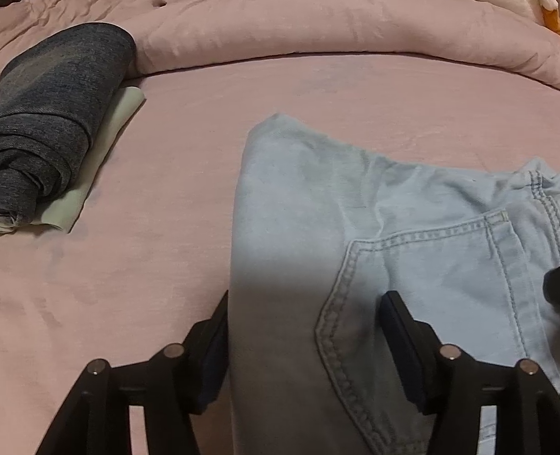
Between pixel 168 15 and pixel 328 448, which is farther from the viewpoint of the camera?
pixel 168 15

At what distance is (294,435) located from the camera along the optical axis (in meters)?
0.078

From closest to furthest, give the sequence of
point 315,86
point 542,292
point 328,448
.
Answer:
point 328,448
point 542,292
point 315,86

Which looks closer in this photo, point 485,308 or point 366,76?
point 485,308

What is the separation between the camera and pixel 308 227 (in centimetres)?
12.4

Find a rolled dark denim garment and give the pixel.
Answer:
(39, 108)

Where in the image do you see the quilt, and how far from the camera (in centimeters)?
(360, 30), 23.7 centimeters

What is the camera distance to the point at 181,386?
69mm

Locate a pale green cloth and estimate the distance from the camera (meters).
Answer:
[99,155], 0.203 meters

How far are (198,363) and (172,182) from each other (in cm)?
14.0

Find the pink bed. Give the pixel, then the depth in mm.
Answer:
(177, 200), 175 mm

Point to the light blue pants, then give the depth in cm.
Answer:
(407, 218), 13.3 cm

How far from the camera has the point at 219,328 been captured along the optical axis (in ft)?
0.308

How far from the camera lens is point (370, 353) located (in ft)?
0.317

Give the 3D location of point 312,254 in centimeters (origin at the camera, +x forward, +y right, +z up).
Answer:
(11.7, 1.3, -1.1)

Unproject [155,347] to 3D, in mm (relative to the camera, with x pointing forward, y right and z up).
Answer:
(125, -65, -60)

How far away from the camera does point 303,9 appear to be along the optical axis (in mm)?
233

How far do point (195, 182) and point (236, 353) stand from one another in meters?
0.122

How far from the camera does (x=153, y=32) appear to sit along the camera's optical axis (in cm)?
23.6

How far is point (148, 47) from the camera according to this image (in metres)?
0.245

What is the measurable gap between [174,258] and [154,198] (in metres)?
0.052

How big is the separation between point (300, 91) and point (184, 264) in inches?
6.82

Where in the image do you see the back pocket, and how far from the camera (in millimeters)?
[415,288], 114 millimeters
